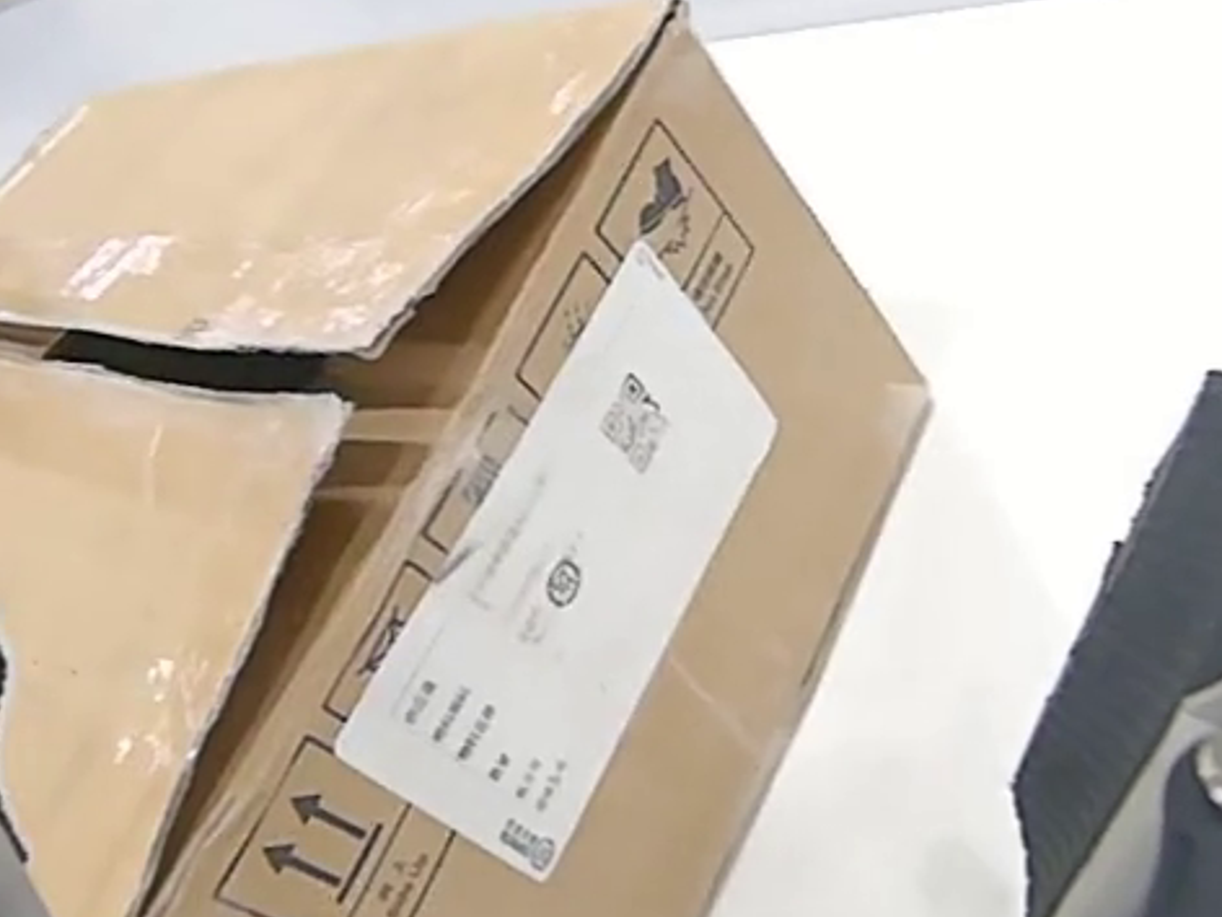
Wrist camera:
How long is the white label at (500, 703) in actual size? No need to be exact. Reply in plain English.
Tip to tip, the white label at (500, 703) measures about 5 in.
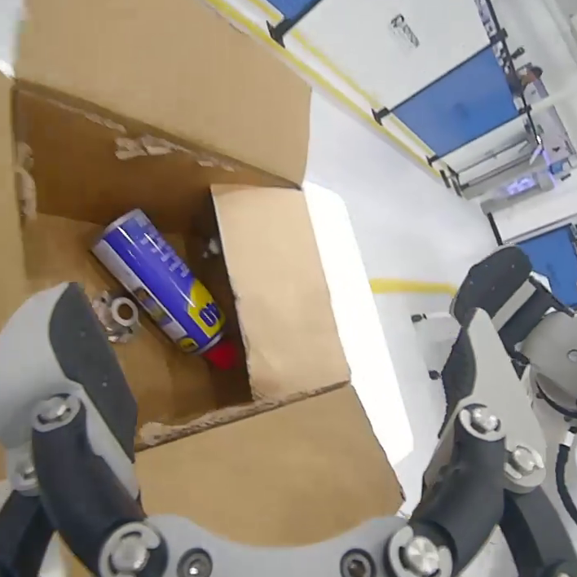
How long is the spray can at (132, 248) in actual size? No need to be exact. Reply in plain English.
Tip to tip, the spray can at (132, 248) measures about 8 in.
